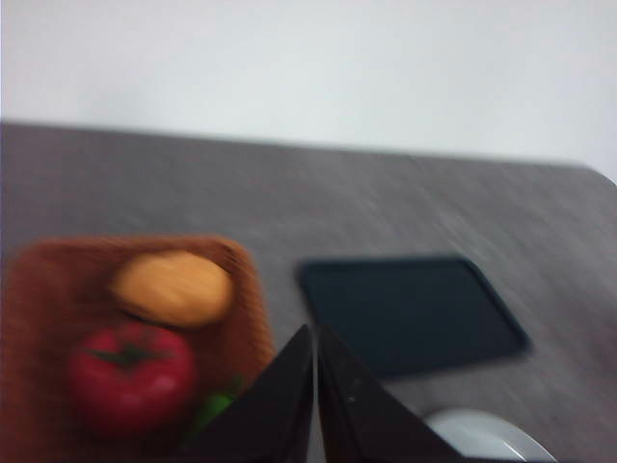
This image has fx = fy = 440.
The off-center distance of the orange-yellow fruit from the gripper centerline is 119 millimetres to the left.
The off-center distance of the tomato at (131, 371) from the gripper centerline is 127 millimetres to the left.
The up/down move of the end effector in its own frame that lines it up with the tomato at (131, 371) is 124 millimetres down.
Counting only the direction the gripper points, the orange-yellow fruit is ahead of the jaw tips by 227 millimetres.
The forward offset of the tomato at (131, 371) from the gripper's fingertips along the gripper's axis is 143 millimetres.
